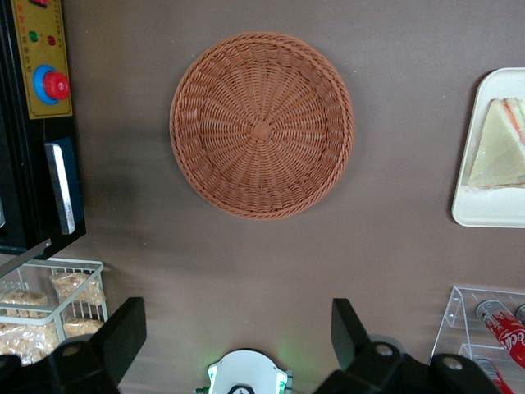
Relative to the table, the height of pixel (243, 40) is 0.055 m.
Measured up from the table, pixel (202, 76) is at 0.037 m.
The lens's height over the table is 0.561 m.
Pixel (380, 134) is 0.000 m above the table.
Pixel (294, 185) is 0.020 m above the table.
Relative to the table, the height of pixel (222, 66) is 0.026 m.
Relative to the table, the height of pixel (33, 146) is 0.124 m.
